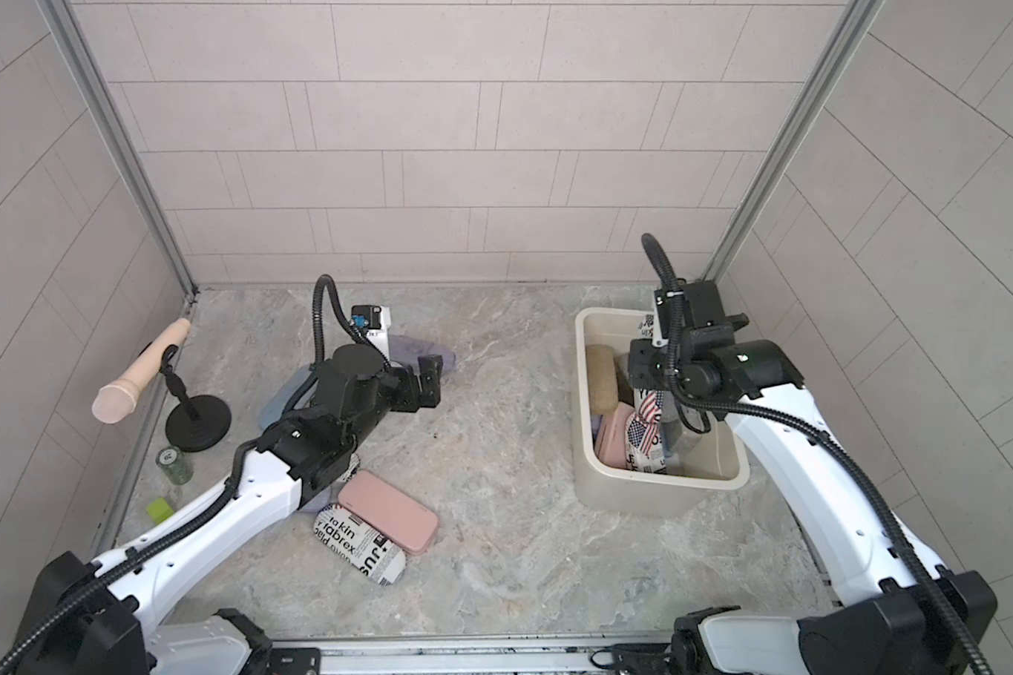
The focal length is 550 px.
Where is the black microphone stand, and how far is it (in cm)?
(193, 426), 96.5 cm
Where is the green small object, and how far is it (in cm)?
(177, 467), 87.5 cm
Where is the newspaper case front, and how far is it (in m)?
(381, 561), 0.813 m
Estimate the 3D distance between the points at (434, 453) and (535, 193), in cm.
54.4
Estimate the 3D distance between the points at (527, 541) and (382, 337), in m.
0.426
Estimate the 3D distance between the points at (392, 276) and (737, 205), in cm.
73.2
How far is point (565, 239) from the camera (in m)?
1.173
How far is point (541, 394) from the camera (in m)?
1.046
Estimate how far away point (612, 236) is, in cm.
117.5
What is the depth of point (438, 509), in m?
0.898
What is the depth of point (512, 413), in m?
1.019
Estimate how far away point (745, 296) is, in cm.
114.4
